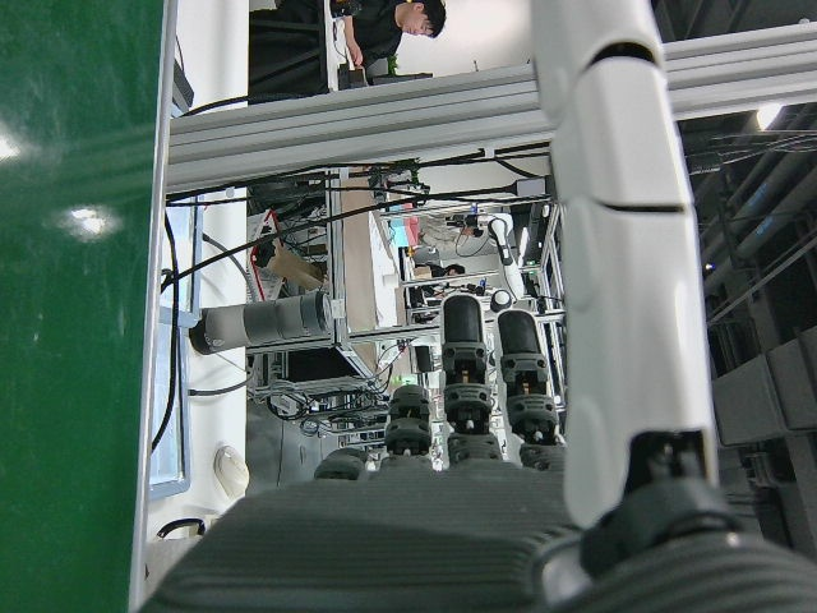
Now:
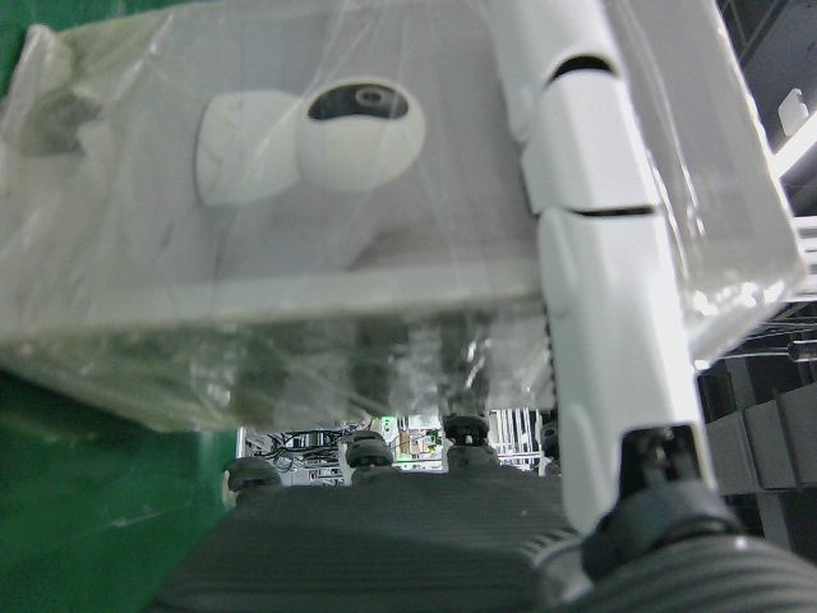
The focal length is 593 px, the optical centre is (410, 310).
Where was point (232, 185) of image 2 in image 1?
out of view
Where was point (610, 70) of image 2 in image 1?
moved
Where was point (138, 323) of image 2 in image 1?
out of view
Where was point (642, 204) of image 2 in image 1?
moved
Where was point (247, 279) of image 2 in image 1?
out of view
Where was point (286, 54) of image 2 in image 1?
out of view
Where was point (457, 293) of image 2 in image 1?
out of view
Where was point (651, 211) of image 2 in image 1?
moved
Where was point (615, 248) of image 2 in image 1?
moved
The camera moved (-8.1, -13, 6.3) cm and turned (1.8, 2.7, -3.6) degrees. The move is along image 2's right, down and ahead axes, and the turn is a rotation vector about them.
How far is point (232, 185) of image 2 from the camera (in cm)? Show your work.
In image 1: out of view, so can't triangulate
Depth ≈ 15.3 cm
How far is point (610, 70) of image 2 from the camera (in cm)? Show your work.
In image 1: it moved, so can't triangulate
Depth ≈ 12.2 cm
